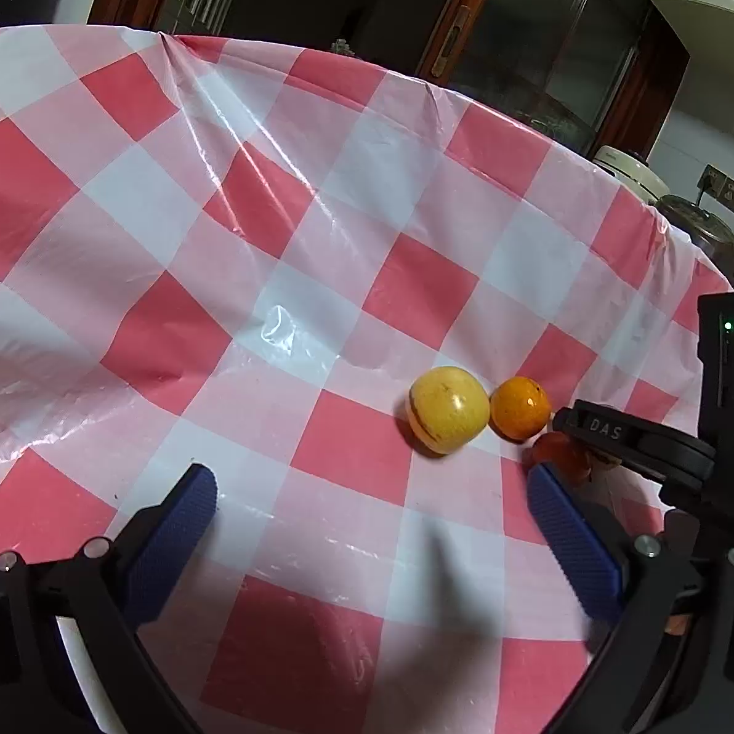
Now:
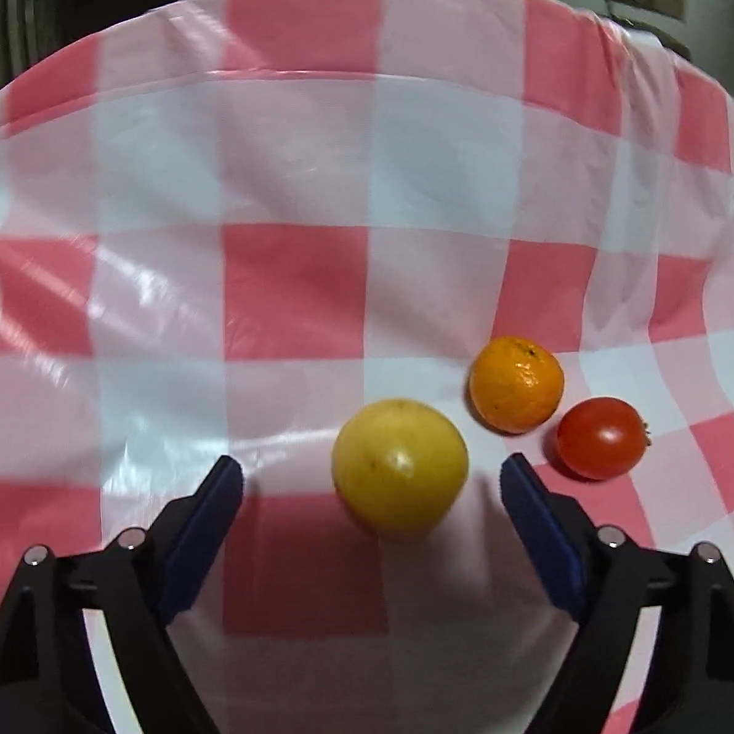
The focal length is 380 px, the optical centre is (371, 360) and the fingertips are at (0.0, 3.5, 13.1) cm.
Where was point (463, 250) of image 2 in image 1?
[521, 317]
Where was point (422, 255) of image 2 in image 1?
[499, 309]
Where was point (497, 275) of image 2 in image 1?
[533, 341]
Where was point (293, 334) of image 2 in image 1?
[406, 316]
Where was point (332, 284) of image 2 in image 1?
[442, 300]
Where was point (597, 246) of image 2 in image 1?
[598, 353]
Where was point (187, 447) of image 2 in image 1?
[311, 346]
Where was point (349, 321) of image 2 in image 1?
[441, 325]
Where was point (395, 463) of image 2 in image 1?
[453, 401]
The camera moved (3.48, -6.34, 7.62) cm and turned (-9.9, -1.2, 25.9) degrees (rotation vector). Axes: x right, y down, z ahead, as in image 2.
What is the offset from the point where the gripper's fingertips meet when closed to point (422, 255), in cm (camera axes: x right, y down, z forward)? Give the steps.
In image 1: (499, 309)
Lens distortion: too large to triangulate
Depth ≈ 14.2 cm
Right of the camera = (x - centre x) * depth / focal length = (422 - 371) * 14.2 / 380 = 1.9 cm
Down from the camera = (y - centre y) * depth / focal length = (255 - 360) * 14.2 / 380 = -3.9 cm
Offset = (right, down, depth) - fingertips = (1.9, -3.9, 14.2) - (0.0, 3.5, 13.1) = (1.9, -7.4, 1.1) cm
Is that point where the fingertips would close? no
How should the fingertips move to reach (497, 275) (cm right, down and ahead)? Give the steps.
In image 1: (533, 341)
Lens distortion: too large to triangulate
Depth ≈ 15.0 cm
Right of the camera ≈ 5.3 cm
Down from the camera ≈ -3.5 cm
Offset = (right, down, depth) - fingertips = (5.3, -3.5, 15.0) - (0.0, 3.5, 13.1) = (5.3, -7.0, 1.9) cm
Is that point where the fingertips would close? no
